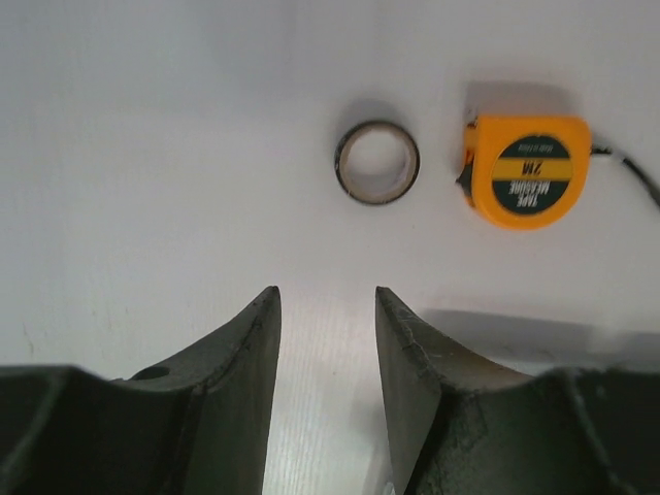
Not the pixel distance, the real one: how far is pixel column 34, row 359 from pixel column 592, row 27? Use millimetres.
=> 354
What's the z-distance of pixel column 615, row 69 from the camera? Use millimetres.
=> 199
Does the gap between the lens and pixel column 92, row 302 exceed 500 mm?
=> Nope.
Along the viewing direction, how far away is pixel column 34, row 359? Use millimetres.
=> 238
Let me know whether pixel column 466, row 209 is farther from the camera than 120 mm.
=> Yep.
What distance separates pixel column 137, row 14 from the camera? Use millimetres.
=> 180
How far does pixel column 592, row 27 lie from the point of view of this shot? Use millimetres.
=> 192
How long would a straight line from pixel column 466, row 209 to pixel column 92, row 302 be? Use millimetres.
=> 218
